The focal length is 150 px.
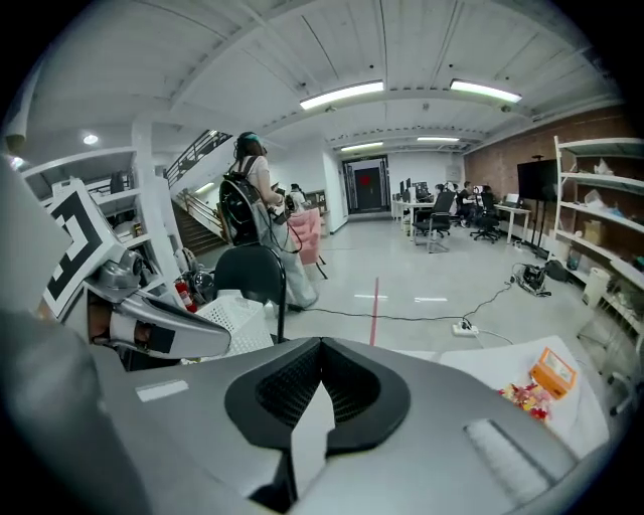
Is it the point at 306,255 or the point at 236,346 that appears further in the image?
the point at 306,255

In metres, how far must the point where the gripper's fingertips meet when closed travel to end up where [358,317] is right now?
1.21

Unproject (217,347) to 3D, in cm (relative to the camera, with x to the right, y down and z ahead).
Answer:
(-9.9, 8.1, 11.6)

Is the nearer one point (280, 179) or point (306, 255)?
point (306, 255)

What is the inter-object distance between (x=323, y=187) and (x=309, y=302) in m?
3.43

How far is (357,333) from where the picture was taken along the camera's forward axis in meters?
1.04

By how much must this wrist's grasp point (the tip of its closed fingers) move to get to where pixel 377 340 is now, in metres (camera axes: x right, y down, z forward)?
(0.388, 0.485, 0.843)

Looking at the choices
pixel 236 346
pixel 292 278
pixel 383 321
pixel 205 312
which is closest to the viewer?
pixel 236 346

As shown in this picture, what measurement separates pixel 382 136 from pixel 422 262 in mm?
3885

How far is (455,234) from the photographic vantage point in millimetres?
2839

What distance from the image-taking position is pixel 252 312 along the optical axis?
507mm

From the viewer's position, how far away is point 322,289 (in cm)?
169.4

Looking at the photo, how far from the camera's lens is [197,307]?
156.8 centimetres

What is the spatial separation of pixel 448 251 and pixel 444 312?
1589 millimetres

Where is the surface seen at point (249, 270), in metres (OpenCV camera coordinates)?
(-0.283, 0.029, 0.552)

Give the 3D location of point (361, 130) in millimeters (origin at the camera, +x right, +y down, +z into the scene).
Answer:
(1066, -3613, 3300)

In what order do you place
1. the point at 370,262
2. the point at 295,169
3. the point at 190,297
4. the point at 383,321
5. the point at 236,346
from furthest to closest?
the point at 295,169 → the point at 370,262 → the point at 190,297 → the point at 383,321 → the point at 236,346

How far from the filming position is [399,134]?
322.9cm

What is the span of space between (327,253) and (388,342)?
2031 millimetres

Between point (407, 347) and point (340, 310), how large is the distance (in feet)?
2.05

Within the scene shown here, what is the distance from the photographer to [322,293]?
1.61 m

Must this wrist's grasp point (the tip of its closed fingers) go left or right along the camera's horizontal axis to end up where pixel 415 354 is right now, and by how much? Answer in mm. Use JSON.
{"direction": "right", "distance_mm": 306}

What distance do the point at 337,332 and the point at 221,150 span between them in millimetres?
4912

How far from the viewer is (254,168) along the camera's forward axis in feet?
2.92

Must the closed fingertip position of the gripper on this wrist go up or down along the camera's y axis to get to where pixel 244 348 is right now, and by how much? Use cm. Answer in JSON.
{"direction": "down", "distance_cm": 20.3}

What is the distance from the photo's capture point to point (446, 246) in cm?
228.4

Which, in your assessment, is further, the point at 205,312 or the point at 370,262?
the point at 370,262
